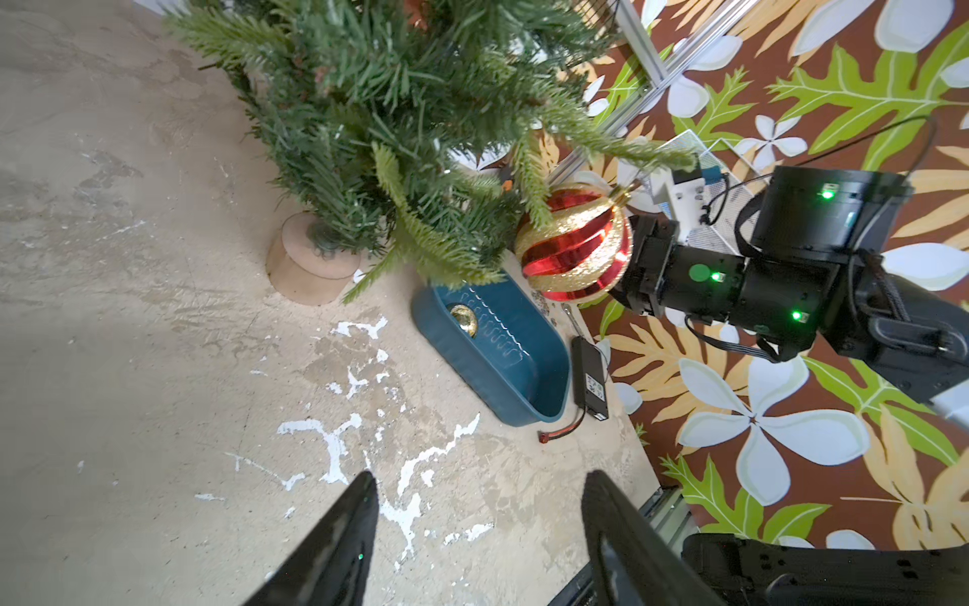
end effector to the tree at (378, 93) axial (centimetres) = 11.9
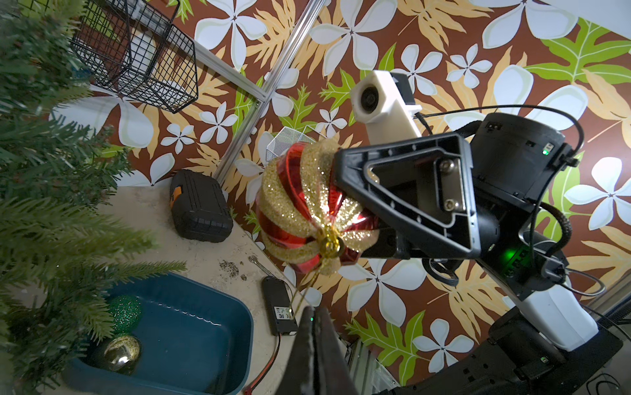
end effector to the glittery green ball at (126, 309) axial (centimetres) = 15.7
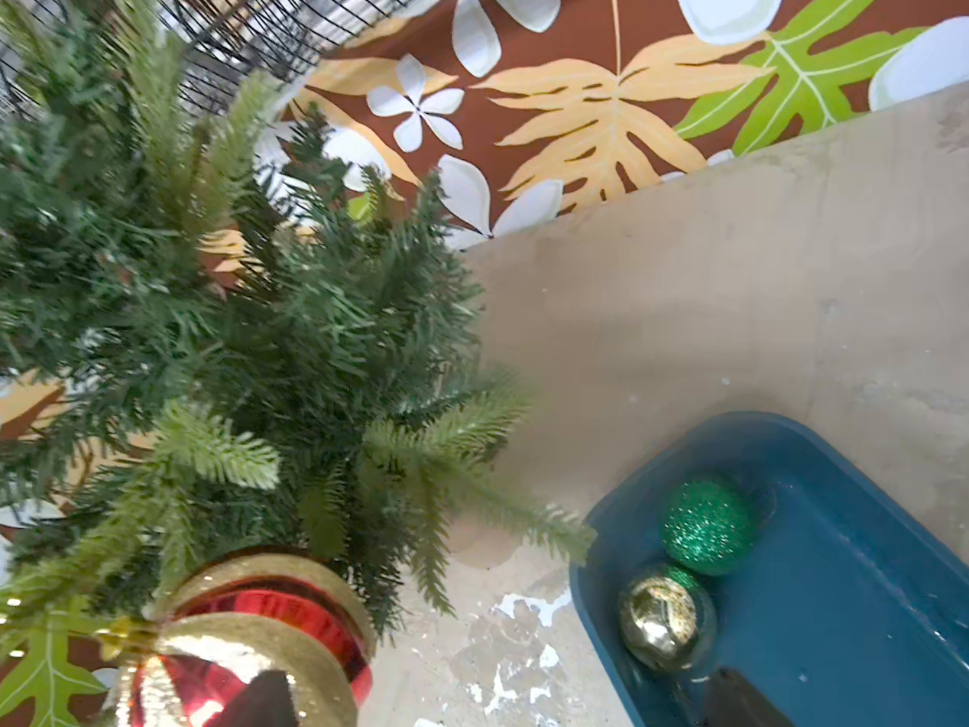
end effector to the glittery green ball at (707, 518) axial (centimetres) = 18.0
